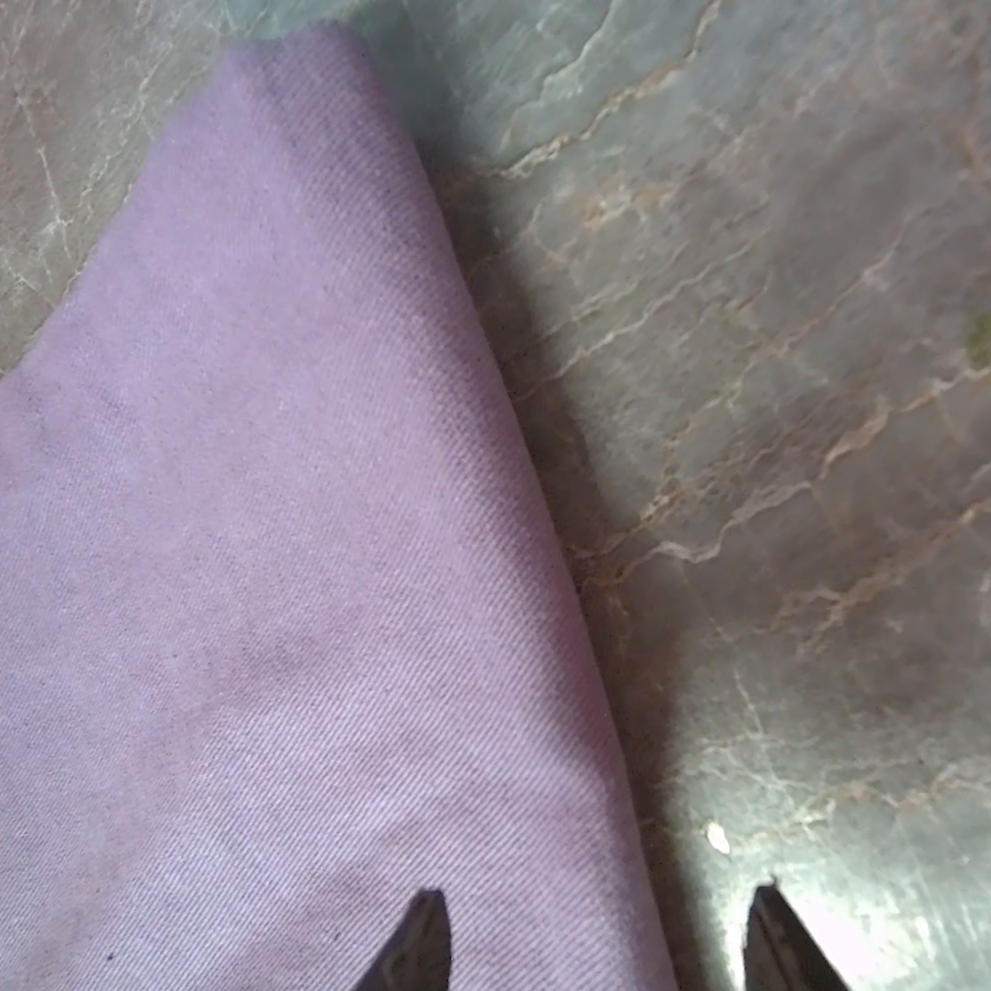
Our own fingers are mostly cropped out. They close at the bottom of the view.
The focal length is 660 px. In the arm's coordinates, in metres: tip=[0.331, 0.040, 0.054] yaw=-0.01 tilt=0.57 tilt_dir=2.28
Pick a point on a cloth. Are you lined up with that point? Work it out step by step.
Cloth: at (180, 638)
Where the gripper would land: (677, 818)
Gap right in the image ~ -0.118 m
Gap up in the image ~ 0.031 m
Image right, in the arm's axes = (cos(yaw), sin(yaw)) = (cos(-0.01), sin(-0.01)) = (1.000, -0.010)
Image up, in the arm's axes = (-sin(yaw), cos(yaw)) = (0.010, 1.000)
Move = gap right * image right + gap up * image up = -0.118 * (1.000, -0.010) + 0.031 * (0.010, 1.000) = (-0.118, 0.032) m
Goal = tip + move = (0.331, 0.040) + (-0.118, 0.032) = (0.213, 0.072) m
Distance to move = sqrt((-0.118)**2 + 0.032**2) = 0.122 m
Lined up (within 0.02 m)? 0.122 >= 0.02, so no
